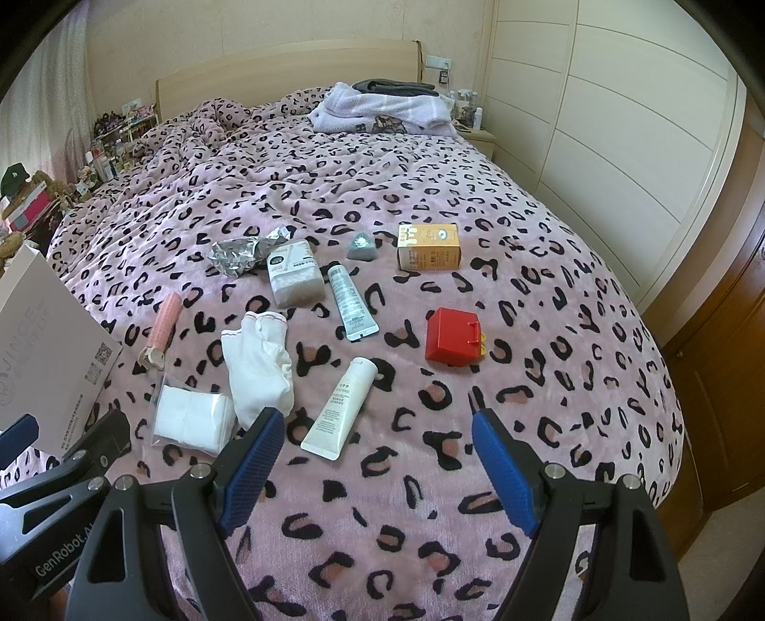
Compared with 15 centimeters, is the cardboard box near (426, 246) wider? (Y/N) N
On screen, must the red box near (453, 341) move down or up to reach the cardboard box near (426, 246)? up
